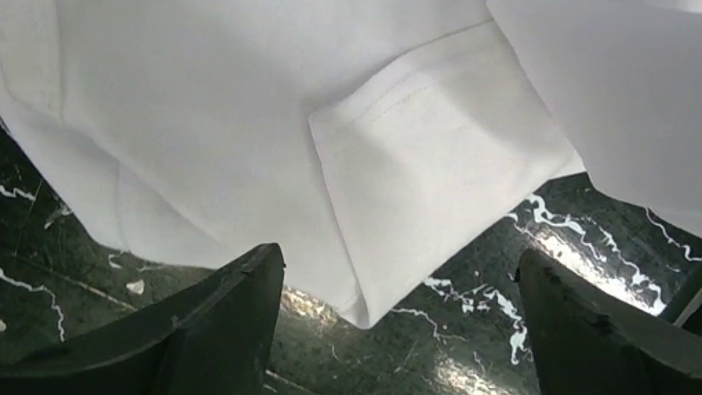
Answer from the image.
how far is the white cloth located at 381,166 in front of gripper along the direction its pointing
57mm

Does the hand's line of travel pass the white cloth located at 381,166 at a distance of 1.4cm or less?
nope

